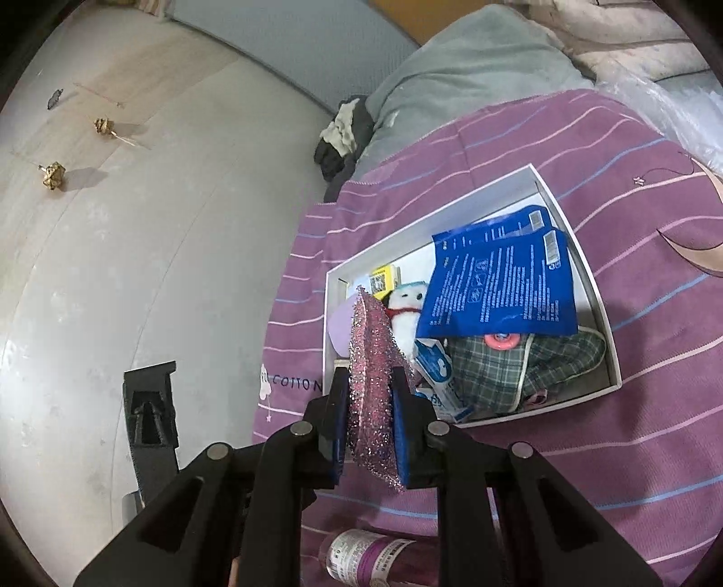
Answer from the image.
| the surface at (406, 458) vs the surface at (355, 474) farther | The surface at (355, 474) |
| the surface at (546, 142) depth (from camera) | 20.7 cm |
| the surface at (462, 127) camera depth | 30.3 cm |
| camera depth of the surface at (432, 531) | 14.8 cm |
